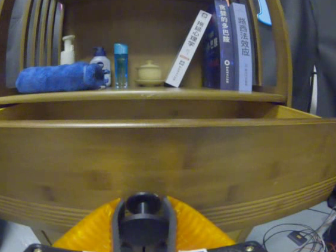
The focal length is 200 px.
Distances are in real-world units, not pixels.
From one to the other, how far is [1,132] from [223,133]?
0.608ft

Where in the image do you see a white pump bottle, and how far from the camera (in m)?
(67, 50), 0.472 m

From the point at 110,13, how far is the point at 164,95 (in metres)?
0.495

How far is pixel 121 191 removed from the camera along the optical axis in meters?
0.147

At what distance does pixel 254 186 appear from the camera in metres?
0.163

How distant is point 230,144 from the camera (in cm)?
15.0

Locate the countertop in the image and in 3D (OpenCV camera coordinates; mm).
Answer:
[140, 95], at (-40, -51, 281)

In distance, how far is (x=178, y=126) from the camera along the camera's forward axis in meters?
0.140

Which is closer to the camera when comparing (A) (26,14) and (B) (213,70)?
(A) (26,14)

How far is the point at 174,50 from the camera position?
1.999 ft

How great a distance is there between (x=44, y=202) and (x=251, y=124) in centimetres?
19.7

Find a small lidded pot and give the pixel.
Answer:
(149, 73)

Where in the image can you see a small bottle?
(102, 60)

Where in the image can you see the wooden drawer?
(140, 161)

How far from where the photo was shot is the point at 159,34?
0.587 meters

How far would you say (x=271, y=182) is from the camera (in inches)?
6.53

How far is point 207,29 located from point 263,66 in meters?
0.387

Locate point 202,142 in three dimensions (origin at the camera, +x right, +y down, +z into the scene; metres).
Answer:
(0.026, 0.014, 0.146)

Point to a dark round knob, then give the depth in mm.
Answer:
(142, 223), 109 mm

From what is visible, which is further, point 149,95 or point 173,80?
point 173,80

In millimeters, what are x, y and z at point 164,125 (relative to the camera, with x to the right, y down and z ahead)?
(-3, 0, 139)

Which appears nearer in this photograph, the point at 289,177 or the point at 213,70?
the point at 289,177

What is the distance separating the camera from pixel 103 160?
14.0 cm
